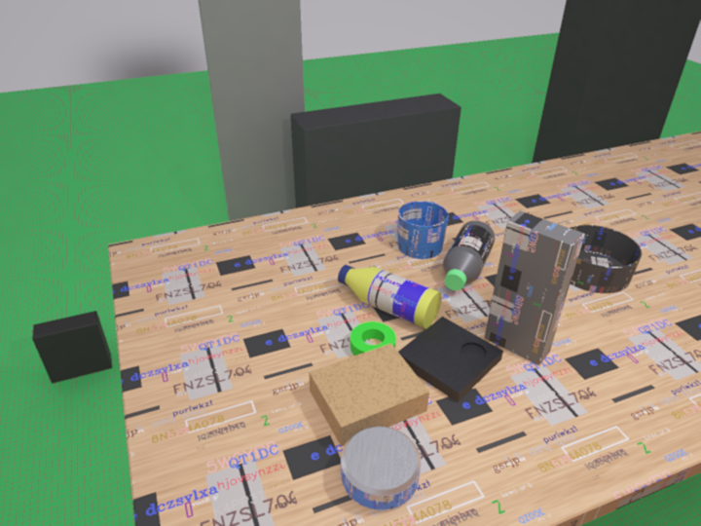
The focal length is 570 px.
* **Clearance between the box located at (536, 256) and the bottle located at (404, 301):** 75 mm
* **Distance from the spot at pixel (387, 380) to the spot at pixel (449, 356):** 107 mm
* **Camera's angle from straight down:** 54 deg
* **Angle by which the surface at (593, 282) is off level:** 87 deg
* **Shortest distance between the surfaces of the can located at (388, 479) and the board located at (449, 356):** 102 mm
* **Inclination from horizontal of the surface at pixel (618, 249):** 87 deg
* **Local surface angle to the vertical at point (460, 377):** 90 deg
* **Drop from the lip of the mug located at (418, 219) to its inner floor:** 64 mm
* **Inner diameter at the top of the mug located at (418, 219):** 80 mm
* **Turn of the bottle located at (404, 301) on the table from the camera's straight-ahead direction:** 56 deg
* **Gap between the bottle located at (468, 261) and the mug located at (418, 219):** 19 mm
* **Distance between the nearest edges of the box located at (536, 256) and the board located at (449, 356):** 19 mm
